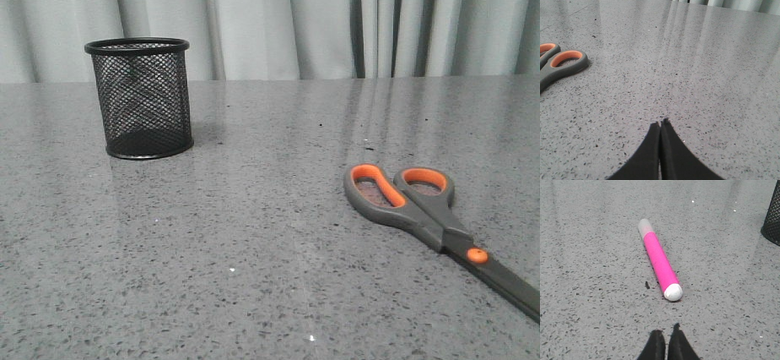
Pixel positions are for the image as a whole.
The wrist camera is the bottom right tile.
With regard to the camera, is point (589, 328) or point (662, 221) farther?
point (662, 221)

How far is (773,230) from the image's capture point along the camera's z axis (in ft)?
1.031

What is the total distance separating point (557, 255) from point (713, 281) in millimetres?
149

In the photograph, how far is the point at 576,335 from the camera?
0.574ft

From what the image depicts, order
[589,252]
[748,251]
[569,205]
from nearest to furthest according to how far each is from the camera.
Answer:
1. [589,252]
2. [748,251]
3. [569,205]

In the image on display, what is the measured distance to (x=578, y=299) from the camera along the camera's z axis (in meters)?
0.205

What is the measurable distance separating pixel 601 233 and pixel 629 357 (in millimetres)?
173

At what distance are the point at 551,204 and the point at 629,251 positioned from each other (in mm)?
157

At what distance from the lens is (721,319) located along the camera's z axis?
0.196 metres

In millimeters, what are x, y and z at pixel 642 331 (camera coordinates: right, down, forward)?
(-12, 43, 181)

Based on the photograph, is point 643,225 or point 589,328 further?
point 643,225

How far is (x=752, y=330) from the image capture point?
0.188 meters

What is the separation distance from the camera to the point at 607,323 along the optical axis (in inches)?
7.31

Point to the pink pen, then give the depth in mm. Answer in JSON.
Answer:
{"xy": [659, 261], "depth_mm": 236}

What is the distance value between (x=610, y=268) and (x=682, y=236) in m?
0.105

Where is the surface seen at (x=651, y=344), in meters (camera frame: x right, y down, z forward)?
(-0.003, 0.027, 0.096)

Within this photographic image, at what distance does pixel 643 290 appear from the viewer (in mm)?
219

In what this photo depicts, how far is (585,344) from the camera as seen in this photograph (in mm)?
169
